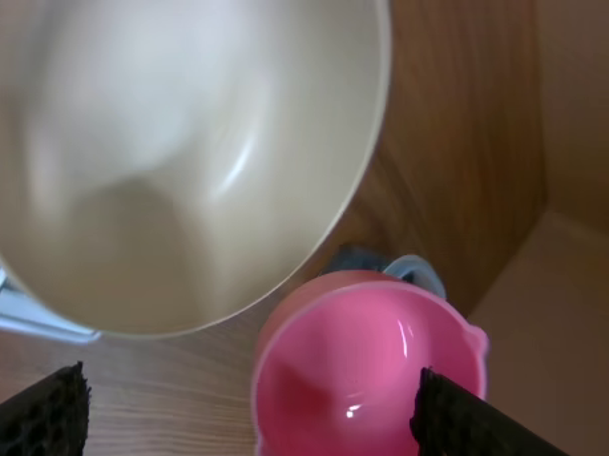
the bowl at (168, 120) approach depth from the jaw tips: 13.8cm
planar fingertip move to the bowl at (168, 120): 4.3cm to the left, 3.3cm up
